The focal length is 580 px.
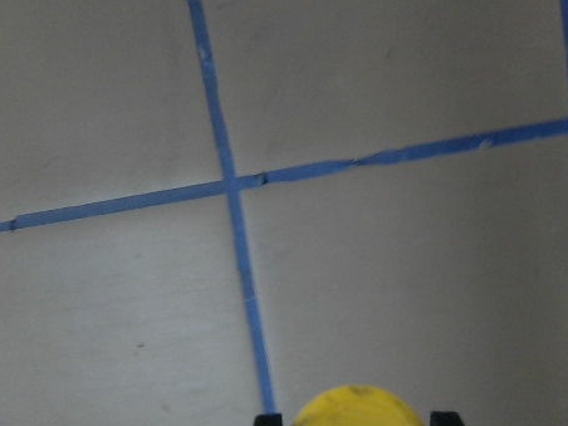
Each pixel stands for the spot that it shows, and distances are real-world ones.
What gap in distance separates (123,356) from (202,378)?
66 millimetres

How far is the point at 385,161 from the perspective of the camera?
40.0 cm

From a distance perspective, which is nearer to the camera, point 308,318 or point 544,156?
point 544,156

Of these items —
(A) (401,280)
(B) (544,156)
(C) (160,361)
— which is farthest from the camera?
(C) (160,361)

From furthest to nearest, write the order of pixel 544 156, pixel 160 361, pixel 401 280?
1. pixel 160 361
2. pixel 401 280
3. pixel 544 156

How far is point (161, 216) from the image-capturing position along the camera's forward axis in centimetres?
43.9

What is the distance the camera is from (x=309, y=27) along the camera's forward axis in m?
0.40

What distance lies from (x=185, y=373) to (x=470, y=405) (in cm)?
21.5

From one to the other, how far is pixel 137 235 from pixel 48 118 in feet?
0.36

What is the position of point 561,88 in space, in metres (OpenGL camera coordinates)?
(0.178, 0.080, -0.371)

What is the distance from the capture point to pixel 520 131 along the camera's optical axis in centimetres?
37.9

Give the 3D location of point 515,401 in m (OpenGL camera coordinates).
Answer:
(0.164, -0.134, -0.402)

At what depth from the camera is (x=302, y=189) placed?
16.32 inches

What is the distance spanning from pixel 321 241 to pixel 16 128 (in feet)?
0.81

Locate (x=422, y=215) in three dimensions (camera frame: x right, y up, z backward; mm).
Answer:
(96, -2, -399)

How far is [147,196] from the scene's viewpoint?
439mm

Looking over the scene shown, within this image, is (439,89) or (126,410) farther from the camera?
(126,410)

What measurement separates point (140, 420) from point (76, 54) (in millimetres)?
283

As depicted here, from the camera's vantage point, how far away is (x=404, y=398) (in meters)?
0.42

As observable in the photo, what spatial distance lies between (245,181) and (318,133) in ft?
0.20

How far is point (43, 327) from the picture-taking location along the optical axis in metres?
0.47

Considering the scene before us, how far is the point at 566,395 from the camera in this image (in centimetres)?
39.4

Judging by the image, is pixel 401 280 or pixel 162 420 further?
pixel 162 420
